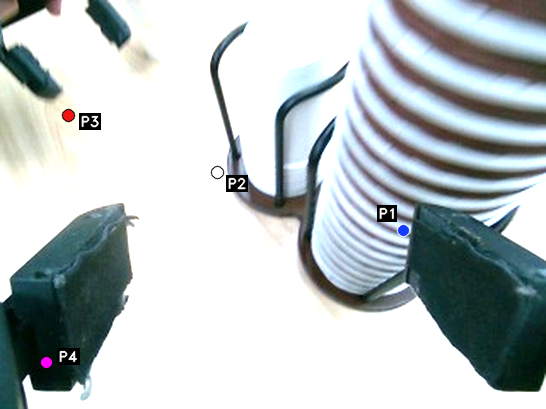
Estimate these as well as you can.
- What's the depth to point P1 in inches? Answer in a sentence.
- Point P1 lies at roughly 6.7 inches from the camera.
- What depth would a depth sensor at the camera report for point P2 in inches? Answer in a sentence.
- The camera sees point P2 at a depth of 13.8 inches.
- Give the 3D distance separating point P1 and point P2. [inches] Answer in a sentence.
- Going straight from point P1 to point P2 covers 8.5 inches.
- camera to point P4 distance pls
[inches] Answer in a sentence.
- The distance between the lens and point P4 is 2.5 inches.
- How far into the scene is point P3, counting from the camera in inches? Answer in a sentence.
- The camera sees point P3 at a depth of 15.5 inches.
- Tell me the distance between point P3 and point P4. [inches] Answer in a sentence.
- In the real scene, point P3 and point P4 are separated by 15.8 inches, point to point.
